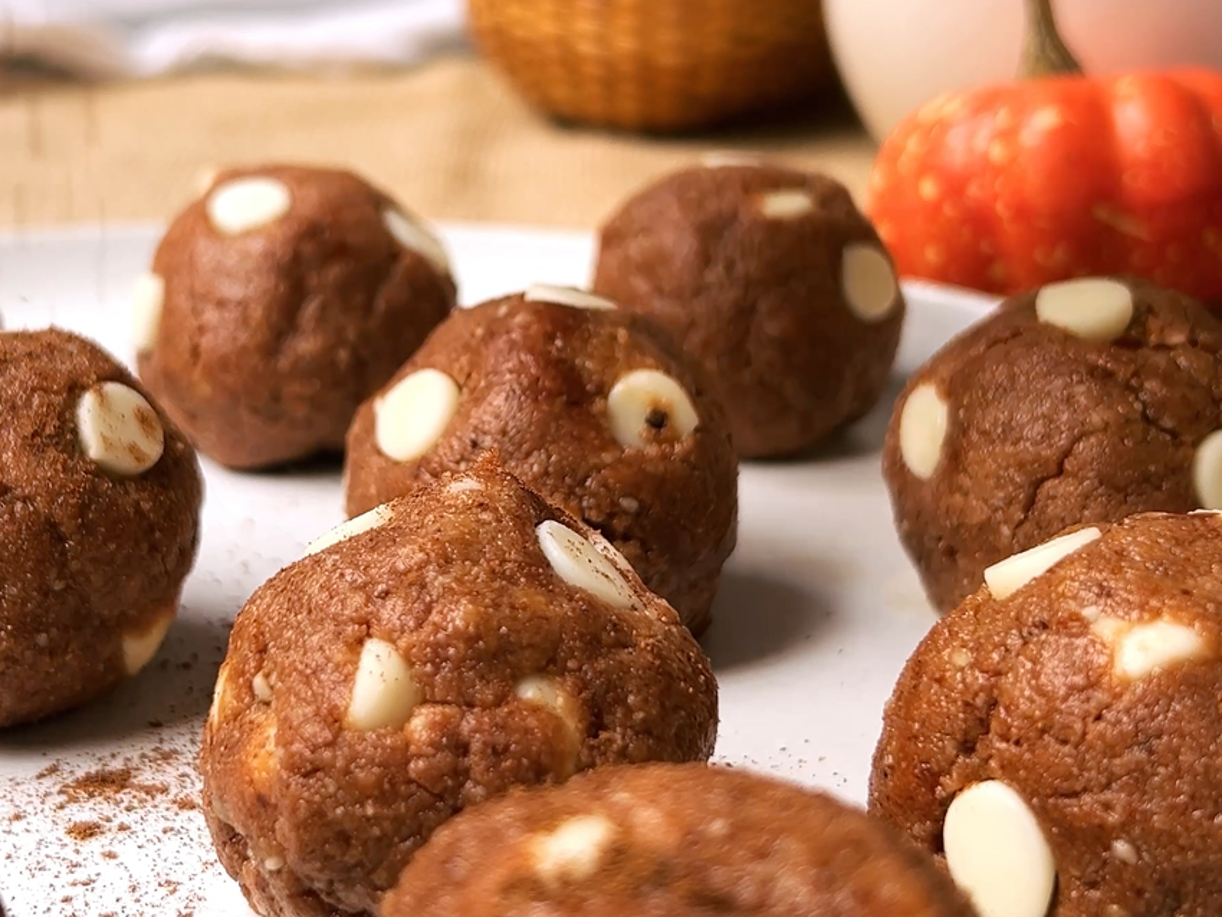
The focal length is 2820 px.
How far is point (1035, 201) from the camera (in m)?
0.327
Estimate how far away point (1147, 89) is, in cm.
33.0
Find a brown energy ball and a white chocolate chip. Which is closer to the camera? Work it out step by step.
Brown energy ball: pixel (565, 431), depth ~ 26.3 cm
White chocolate chip: pixel (1034, 562), depth ~ 23.4 cm
Comparison: 23.4 < 26.3
Closer: white chocolate chip
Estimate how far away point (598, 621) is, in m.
0.229
